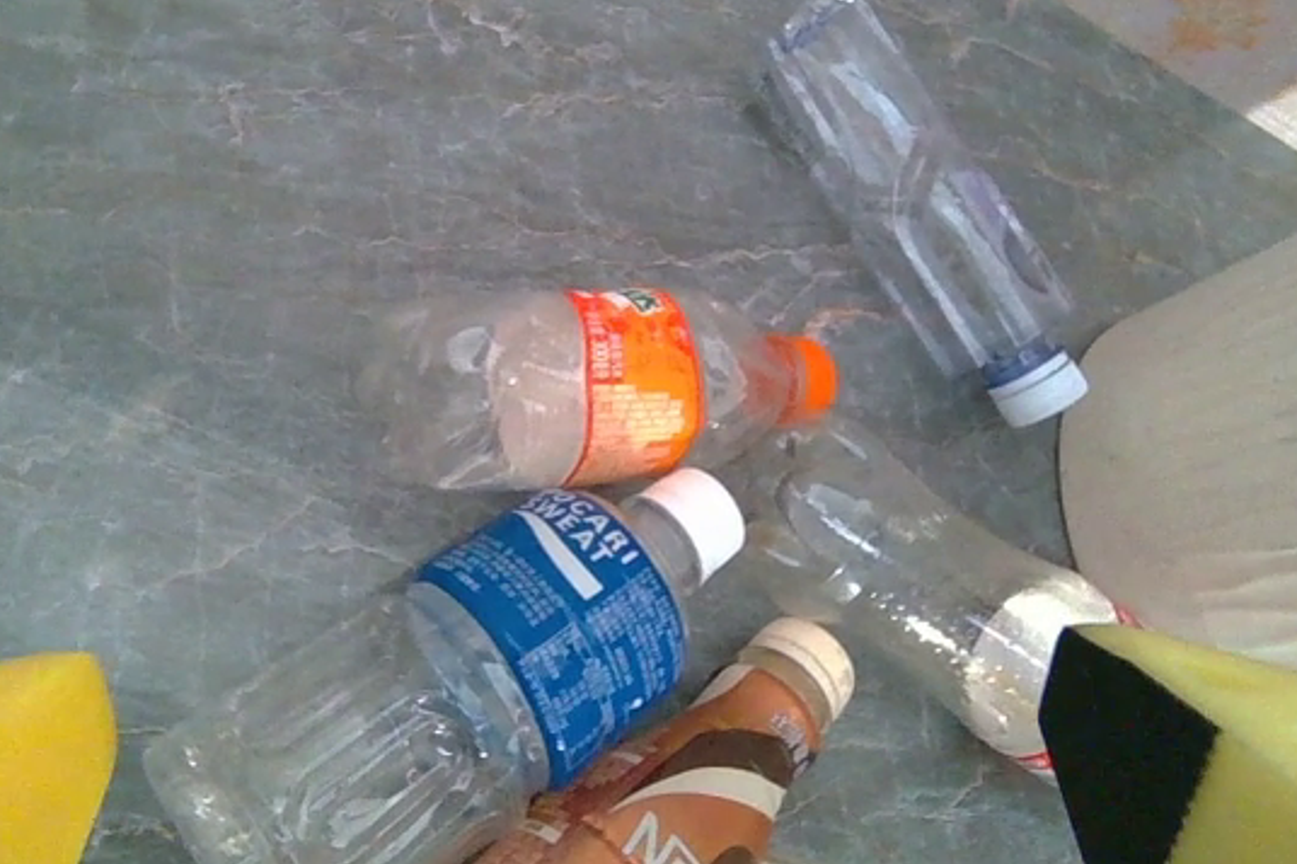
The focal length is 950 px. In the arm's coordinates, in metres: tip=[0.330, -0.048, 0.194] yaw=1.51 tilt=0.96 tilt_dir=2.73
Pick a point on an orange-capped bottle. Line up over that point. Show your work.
Orange-capped bottle: at (598, 381)
Spot straight below the gripper: (306, 718)
Offset right in the picture ≈ 0.066 m
Offset up in the picture ≈ 0.085 m
Picture right, in the arm's axes = (cos(yaw), sin(yaw)) = (cos(1.51), sin(1.51)) = (0.061, 0.998)
Picture up, in the arm's axes = (-sin(yaw), cos(yaw)) = (-0.998, 0.061)
Move = offset right * picture right + offset up * picture up = 0.066 * (0.061, 0.998) + 0.085 * (-0.998, 0.061) = (-0.081, 0.071) m
Target = tip + move = (0.330, -0.048) + (-0.081, 0.071) = (0.249, 0.023) m
Distance to move = sqrt((-0.081)^2 + 0.071^2) = 0.108 m
Lined up before the move (within 0.02 m)? 0.108 >= 0.02, so no
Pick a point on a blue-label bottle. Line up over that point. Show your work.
Blue-label bottle: at (528, 649)
Spot straight below the gripper: (306, 718)
Offset right in the picture ≈ 0.044 m
Offset up in the picture ≈ 0.015 m
Picture right, in the arm's axes = (cos(yaw), sin(yaw)) = (cos(1.51), sin(1.51)) = (0.061, 0.998)
Picture up, in the arm's axes = (-sin(yaw), cos(yaw)) = (-0.998, 0.061)
Move = offset right * picture right + offset up * picture up = 0.044 * (0.061, 0.998) + 0.015 * (-0.998, 0.061) = (-0.012, 0.045) m
Target = tip + move = (0.330, -0.048) + (-0.012, 0.045) = (0.318, -0.003) m
Distance to move = sqrt((-0.012)^2 + 0.045^2) = 0.047 m
Lined up before the move (within 0.02 m)? 0.047 >= 0.02, so no
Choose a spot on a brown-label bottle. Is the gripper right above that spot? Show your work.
Brown-label bottle: at (695, 807)
Spot straight below the gripper: (306, 718)
Offset right in the picture ≈ 0.093 m
Offset up in the picture ≈ -0.019 m
Picture right, in the arm's axes = (cos(yaw), sin(yaw)) = (cos(1.51), sin(1.51)) = (0.061, 0.998)
Picture up, in the arm's axes = (-sin(yaw), cos(yaw)) = (-0.998, 0.061)
Move = offset right * picture right + offset up * picture up = 0.093 * (0.061, 0.998) + (-0.019) * (-0.998, 0.061) = (0.025, 0.092) m
Target = tip + move = (0.330, -0.048) + (0.025, 0.092) = (0.355, 0.044) m
Distance to move = sqrt(0.025^2 + 0.092^2) = 0.095 m
Lined up (within 0.02 m)? 0.095 >= 0.02, so no
